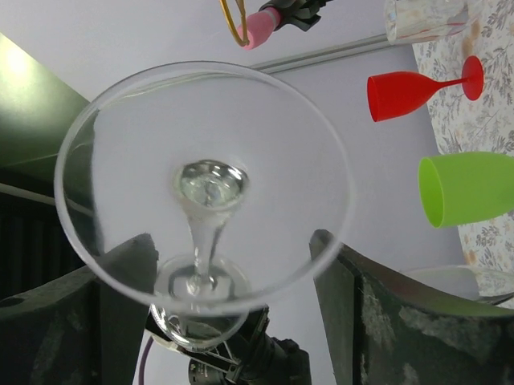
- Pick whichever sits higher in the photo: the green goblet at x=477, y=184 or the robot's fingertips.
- The green goblet at x=477, y=184
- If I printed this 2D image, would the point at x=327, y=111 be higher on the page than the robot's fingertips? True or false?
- True
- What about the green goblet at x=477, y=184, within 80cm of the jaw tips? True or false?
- True
